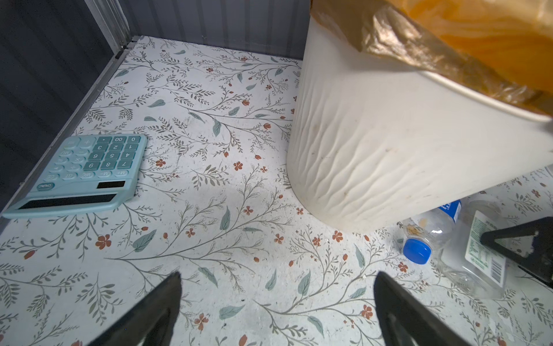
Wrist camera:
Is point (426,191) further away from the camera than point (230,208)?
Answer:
No.
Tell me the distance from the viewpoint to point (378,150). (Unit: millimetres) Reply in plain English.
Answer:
152 millimeters.
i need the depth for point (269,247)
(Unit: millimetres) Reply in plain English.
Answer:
Estimated at 283 millimeters.
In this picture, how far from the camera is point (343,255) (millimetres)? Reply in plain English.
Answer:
291 millimeters.
